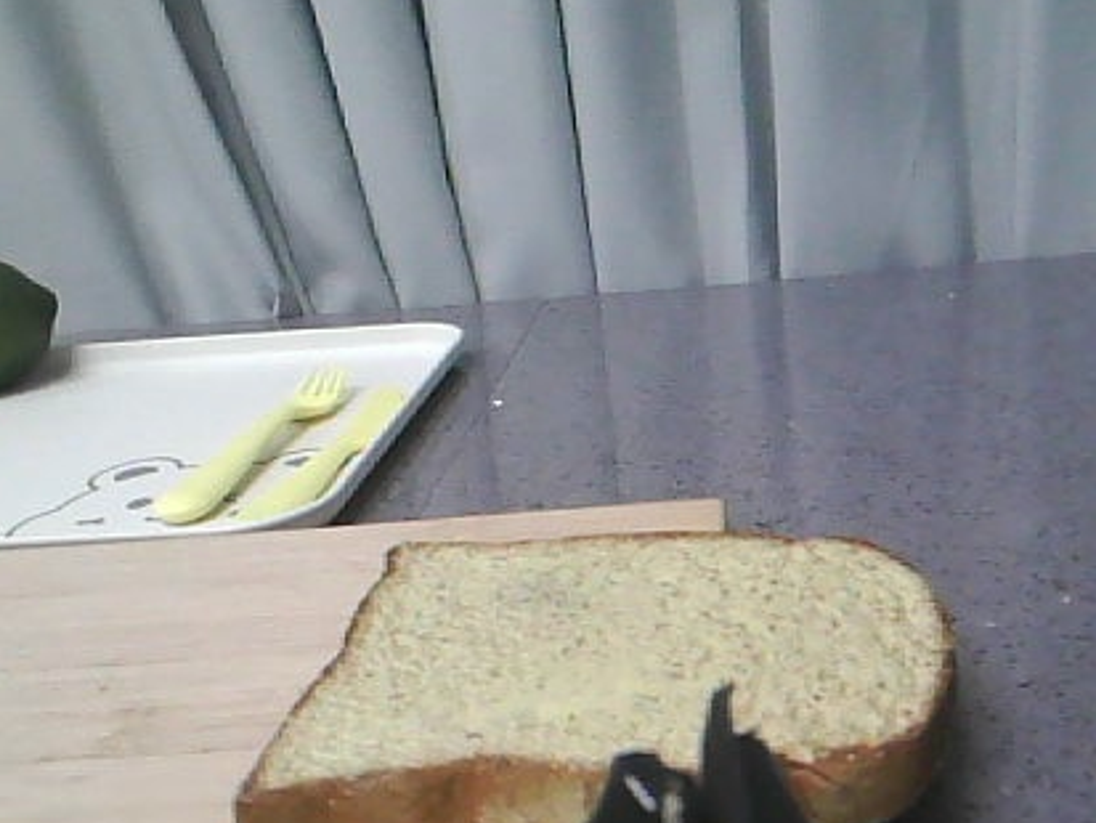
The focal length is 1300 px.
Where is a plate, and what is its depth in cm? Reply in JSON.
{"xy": [54, 460], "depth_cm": 55.5}
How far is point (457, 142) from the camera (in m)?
0.748
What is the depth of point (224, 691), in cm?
32.7
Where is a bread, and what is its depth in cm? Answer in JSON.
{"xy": [497, 667], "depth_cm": 28.8}
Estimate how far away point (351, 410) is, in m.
0.587
